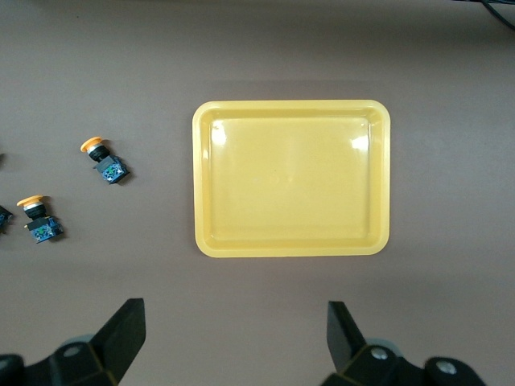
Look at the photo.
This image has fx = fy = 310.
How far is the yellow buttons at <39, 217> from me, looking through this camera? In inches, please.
That's 21.0 in.
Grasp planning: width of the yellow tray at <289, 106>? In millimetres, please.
About 335 mm.
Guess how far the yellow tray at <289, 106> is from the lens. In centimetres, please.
Close to 52.5 cm.
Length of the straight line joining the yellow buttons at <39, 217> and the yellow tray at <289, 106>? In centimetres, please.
Looks like 47.1 cm.
